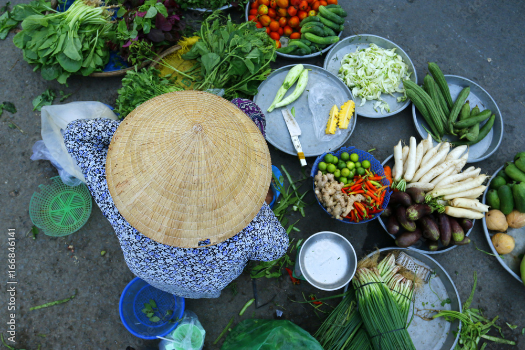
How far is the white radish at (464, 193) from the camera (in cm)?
255.1
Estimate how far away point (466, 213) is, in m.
2.498
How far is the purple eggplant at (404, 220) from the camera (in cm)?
246.1
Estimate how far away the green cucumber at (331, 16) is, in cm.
292.8
